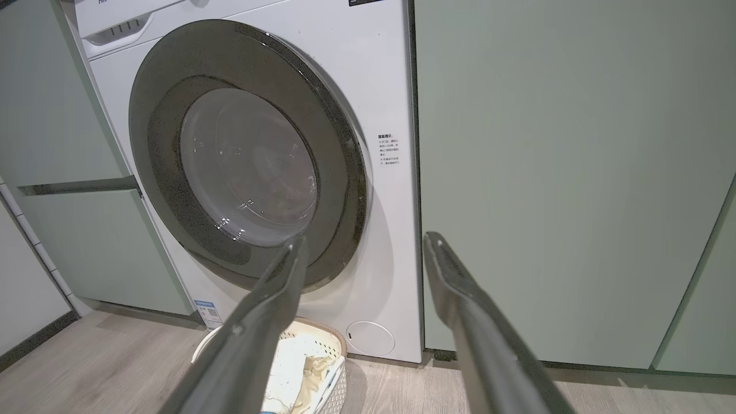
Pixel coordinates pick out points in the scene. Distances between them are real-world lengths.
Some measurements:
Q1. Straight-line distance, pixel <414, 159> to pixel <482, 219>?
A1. 5.5 in.

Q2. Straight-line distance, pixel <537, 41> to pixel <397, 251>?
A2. 14.0 in.

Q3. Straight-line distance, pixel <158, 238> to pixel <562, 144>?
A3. 32.7 in.

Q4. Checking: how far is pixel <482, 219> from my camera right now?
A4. 17.0 in.

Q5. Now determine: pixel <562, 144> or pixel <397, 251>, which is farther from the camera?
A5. Pixel <397, 251>.

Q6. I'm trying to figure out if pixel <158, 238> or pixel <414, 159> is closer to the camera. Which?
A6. Pixel <414, 159>.

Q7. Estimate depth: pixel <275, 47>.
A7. 14.6 in.

